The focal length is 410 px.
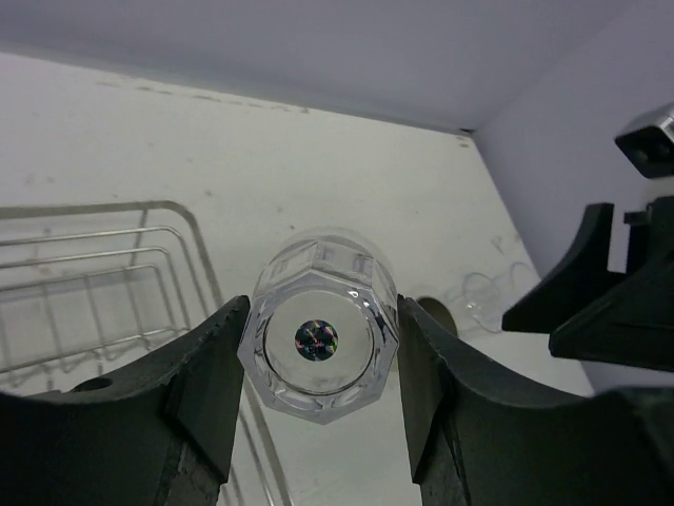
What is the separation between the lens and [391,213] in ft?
2.111

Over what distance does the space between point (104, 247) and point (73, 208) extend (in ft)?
0.149

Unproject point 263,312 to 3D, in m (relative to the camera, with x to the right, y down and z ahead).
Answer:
(-0.024, 0.017, 0.124)

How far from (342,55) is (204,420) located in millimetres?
622

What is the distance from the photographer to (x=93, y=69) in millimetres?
466

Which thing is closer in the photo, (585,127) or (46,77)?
(46,77)

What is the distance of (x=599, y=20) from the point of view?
0.725 metres

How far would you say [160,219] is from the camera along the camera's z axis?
0.428 m

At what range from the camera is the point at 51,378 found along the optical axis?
0.321 m

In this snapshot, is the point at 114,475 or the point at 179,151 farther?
the point at 179,151

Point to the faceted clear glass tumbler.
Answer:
(318, 343)

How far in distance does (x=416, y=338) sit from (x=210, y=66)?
55.5cm

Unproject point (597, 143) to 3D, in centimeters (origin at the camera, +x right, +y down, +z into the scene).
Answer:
(48.1, -21.3, 76.9)

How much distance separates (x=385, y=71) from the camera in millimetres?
677

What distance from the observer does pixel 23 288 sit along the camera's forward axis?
0.337 metres

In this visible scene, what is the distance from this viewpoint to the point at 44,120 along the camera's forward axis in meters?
0.407

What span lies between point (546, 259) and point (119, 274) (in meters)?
0.798

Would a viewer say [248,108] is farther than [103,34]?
Yes
